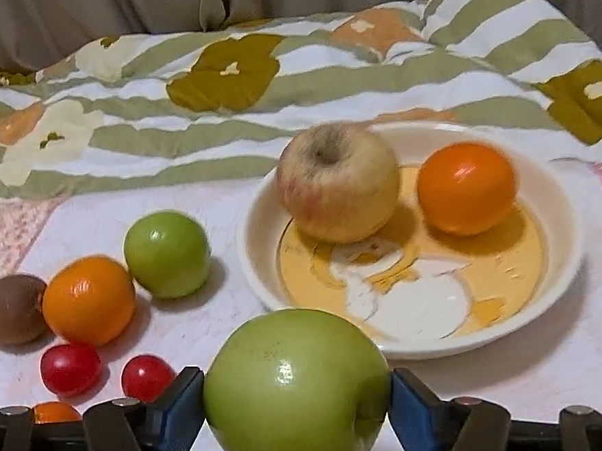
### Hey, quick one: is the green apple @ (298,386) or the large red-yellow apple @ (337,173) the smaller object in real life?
the green apple

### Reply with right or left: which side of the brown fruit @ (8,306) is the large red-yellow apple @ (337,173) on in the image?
right

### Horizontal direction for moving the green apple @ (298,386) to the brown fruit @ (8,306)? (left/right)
left

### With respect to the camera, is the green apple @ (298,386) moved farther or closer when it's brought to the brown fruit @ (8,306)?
farther

